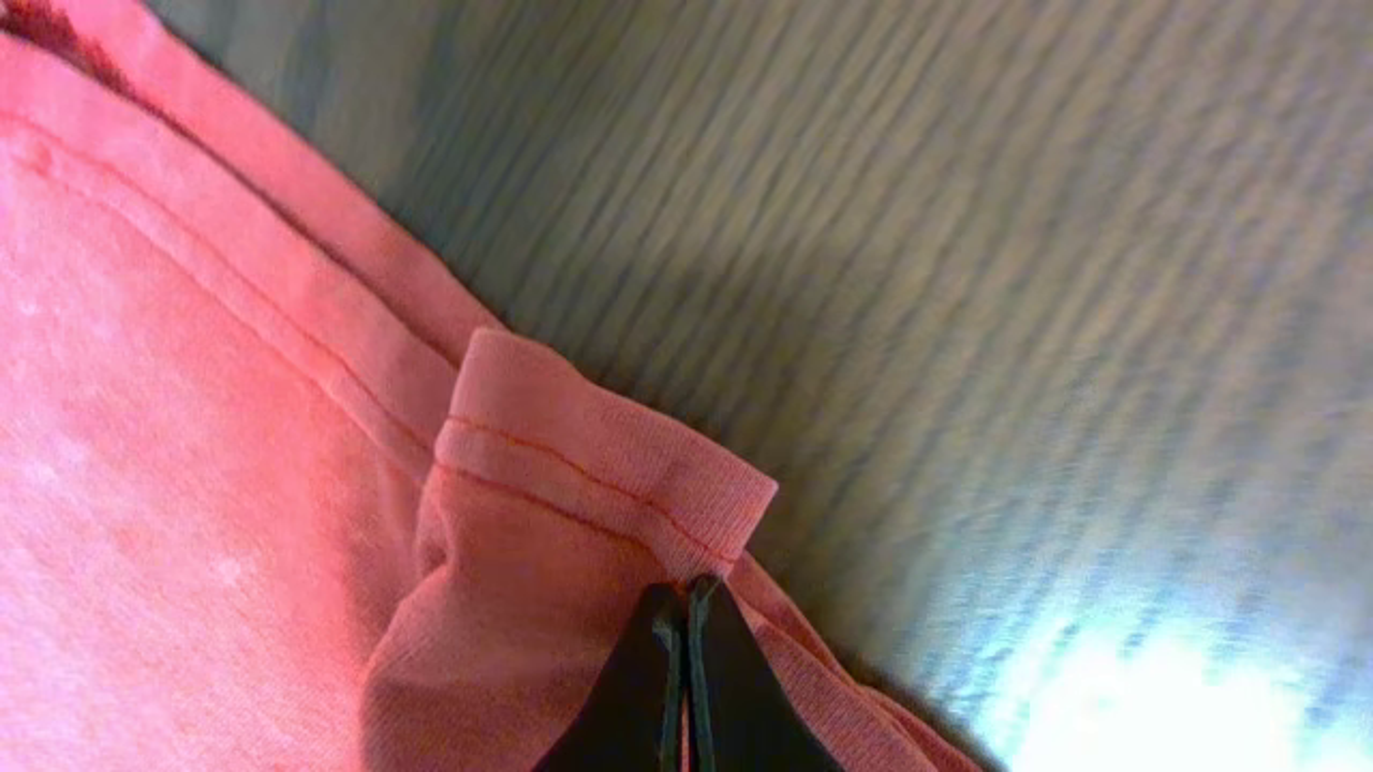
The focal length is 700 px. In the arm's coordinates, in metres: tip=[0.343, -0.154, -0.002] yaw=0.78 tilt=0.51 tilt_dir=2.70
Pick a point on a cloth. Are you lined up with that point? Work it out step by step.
Cloth: pixel (346, 517)
Going straight down, the gripper lands at: (691, 618)
Offset right in the picture ≈ -0.056 m
Offset up in the picture ≈ 0.013 m
Picture right, in the arm's axes = (cos(yaw), sin(yaw)) = (cos(0.78), sin(0.78)) = (0.711, 0.703)
Picture up, in the arm's axes = (-sin(yaw), cos(yaw)) = (-0.703, 0.711)
Move = offset right * picture right + offset up * picture up = -0.056 * (0.711, 0.703) + 0.013 * (-0.703, 0.711) = (-0.049, -0.030) m
New position = tip + move = (0.343, -0.154) + (-0.049, -0.030) = (0.294, -0.184) m
Length of the move = sqrt((-0.049)^2 + (-0.030)^2) = 0.057 m
Lined up (within 0.02 m)? 0.057 >= 0.02, so no
